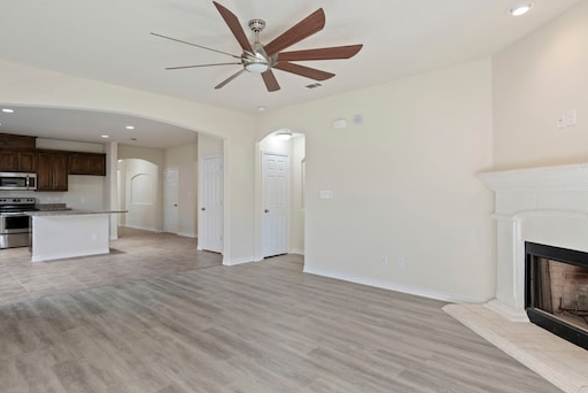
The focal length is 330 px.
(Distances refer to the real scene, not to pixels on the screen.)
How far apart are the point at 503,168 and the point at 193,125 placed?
432 cm

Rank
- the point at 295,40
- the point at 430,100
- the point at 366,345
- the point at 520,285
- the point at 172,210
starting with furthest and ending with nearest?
1. the point at 172,210
2. the point at 430,100
3. the point at 520,285
4. the point at 366,345
5. the point at 295,40

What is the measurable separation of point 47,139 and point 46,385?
26.8ft

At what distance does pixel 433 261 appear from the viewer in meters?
4.25

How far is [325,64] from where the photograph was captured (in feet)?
12.5

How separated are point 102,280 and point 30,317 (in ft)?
4.79

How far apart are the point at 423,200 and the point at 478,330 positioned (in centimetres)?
162

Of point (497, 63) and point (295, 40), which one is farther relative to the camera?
point (497, 63)

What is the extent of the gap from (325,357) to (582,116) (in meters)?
2.89

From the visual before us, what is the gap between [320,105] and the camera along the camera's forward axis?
5326 mm

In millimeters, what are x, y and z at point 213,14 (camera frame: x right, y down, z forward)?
(-671, -1501, 2618)

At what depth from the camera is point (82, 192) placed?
29.3 ft

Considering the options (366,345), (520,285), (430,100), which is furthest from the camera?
(430,100)

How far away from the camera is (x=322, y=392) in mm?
2246

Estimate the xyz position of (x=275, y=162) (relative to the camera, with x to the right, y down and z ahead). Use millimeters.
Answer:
(-412, -712, 6770)

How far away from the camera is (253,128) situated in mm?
6309

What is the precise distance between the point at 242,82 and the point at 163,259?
156 inches

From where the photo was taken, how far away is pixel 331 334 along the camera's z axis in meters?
3.14

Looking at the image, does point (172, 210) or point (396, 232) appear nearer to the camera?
point (396, 232)

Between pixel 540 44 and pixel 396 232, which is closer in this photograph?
pixel 540 44

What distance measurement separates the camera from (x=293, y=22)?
9.20ft

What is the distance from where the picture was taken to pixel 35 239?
19.6ft

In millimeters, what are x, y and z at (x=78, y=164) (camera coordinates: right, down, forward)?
(-5916, -874, 8547)
